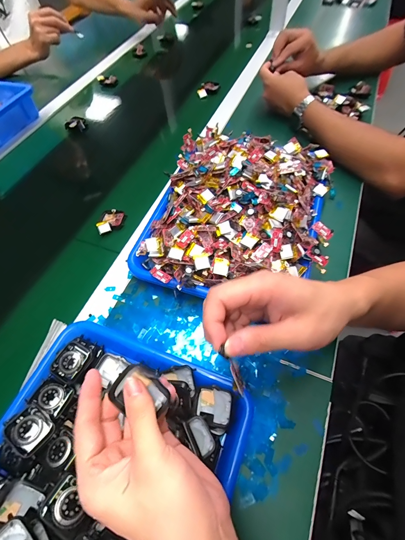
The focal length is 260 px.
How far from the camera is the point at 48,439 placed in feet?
0.872

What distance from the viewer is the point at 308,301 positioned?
20.4 cm

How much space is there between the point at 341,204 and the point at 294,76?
0.291 metres

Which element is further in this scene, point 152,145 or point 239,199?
point 152,145

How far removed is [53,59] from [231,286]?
1.397m

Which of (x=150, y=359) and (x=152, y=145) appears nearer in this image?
(x=150, y=359)

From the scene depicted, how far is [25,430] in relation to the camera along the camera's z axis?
26.0cm

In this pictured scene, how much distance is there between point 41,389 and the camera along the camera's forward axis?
0.970 ft

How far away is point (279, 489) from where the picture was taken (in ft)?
0.877

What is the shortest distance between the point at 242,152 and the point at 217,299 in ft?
0.933

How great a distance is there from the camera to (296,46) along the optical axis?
1.871 feet

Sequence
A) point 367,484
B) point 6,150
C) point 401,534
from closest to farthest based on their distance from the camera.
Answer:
point 401,534
point 367,484
point 6,150

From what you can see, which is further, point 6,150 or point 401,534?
point 6,150

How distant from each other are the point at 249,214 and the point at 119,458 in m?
0.298

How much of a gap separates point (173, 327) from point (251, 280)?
186mm

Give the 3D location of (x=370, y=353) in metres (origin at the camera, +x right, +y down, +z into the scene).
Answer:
(0.283, 0.142, 0.447)

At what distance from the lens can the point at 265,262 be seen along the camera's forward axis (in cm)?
33.9

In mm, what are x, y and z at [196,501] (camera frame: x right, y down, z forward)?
(-4, 148, 169)

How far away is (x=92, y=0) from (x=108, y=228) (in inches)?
35.31

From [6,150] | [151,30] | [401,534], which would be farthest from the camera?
[151,30]

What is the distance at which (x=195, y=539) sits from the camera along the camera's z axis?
158 millimetres

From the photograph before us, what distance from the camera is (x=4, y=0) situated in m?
0.805

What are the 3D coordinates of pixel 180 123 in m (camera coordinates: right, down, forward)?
(-0.094, -0.618, 1.115)
